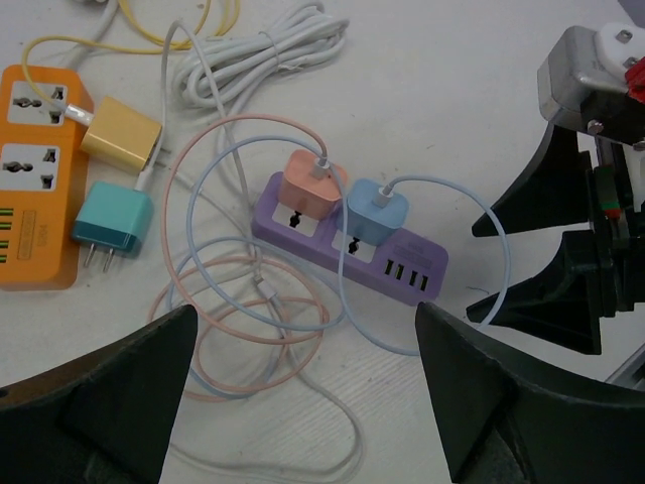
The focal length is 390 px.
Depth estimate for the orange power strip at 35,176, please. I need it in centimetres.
It's roughly 25.9 centimetres from the lens.
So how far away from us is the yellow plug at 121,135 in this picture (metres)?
Looks like 0.280 metres.
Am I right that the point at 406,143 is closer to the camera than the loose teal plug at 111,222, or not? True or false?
False
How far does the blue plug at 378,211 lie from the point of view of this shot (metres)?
0.267 metres or so.
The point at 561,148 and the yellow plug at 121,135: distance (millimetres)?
Somewhere around 295 millimetres.
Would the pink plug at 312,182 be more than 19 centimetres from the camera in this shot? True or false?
True
